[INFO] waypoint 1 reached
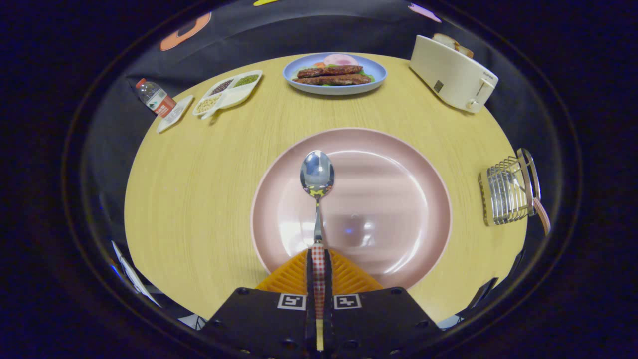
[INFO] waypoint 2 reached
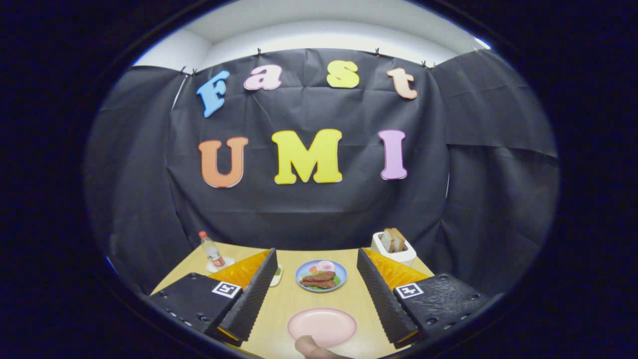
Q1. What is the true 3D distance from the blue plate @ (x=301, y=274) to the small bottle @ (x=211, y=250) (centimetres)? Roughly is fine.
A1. 36 centimetres

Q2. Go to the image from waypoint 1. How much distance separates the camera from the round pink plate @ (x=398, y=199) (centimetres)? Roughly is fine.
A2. 16 centimetres

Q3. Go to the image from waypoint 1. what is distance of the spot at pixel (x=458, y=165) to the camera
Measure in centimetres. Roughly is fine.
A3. 18 centimetres

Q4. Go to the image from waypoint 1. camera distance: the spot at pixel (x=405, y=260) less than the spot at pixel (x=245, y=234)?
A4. yes

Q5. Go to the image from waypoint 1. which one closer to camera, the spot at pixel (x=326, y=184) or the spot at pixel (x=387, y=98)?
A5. the spot at pixel (x=326, y=184)

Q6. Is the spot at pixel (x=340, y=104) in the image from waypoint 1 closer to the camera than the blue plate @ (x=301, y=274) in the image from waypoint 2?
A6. yes

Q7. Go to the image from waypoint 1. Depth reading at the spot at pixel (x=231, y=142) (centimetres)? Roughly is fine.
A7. 20 centimetres

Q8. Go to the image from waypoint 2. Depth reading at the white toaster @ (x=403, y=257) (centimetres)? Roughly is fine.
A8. 42 centimetres

